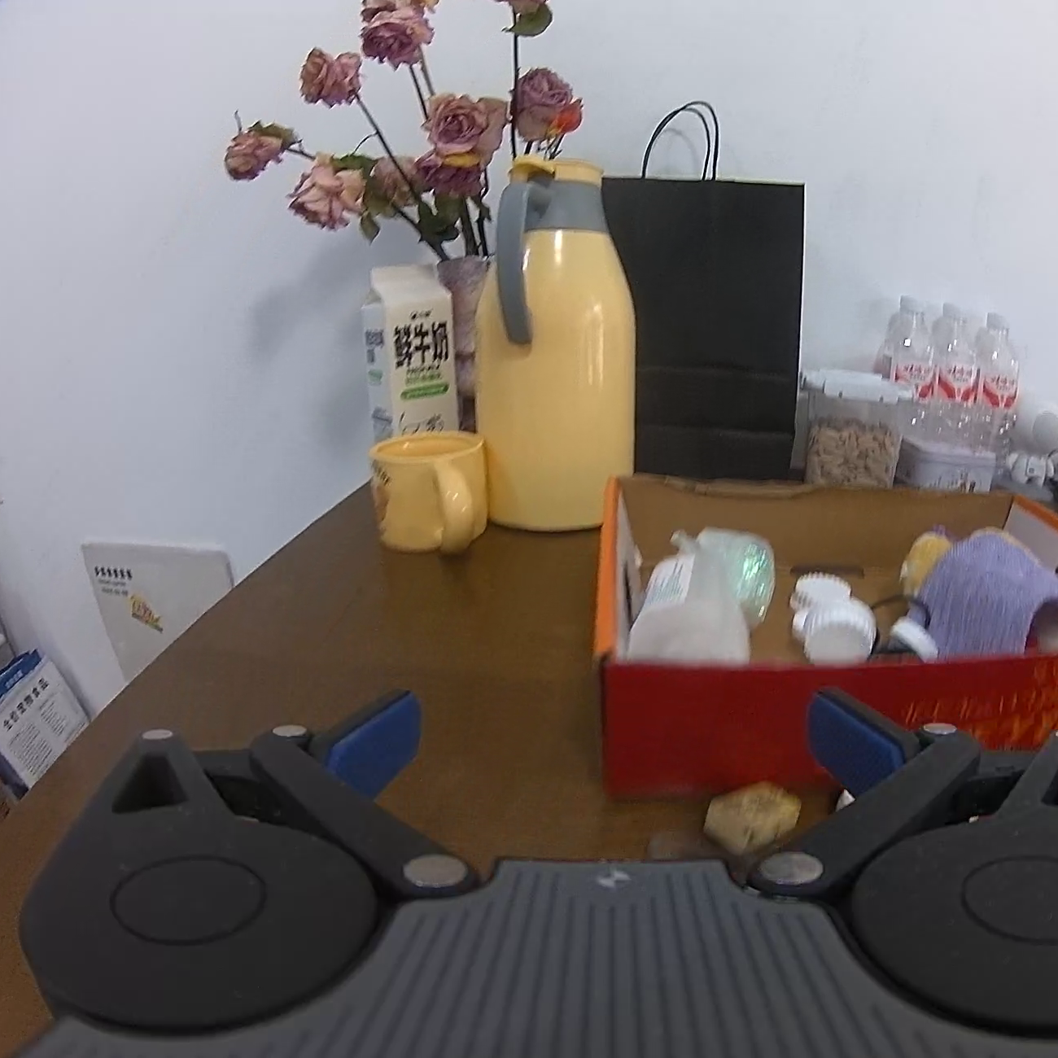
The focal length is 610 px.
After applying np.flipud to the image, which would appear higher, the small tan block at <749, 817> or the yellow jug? The small tan block.
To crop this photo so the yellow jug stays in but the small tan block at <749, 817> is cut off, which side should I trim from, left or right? Right.
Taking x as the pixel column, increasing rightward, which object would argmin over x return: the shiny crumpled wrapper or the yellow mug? The yellow mug.
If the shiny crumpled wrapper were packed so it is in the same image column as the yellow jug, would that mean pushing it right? No.
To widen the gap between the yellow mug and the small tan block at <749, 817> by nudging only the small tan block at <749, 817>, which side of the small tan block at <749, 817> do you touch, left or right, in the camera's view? Left.
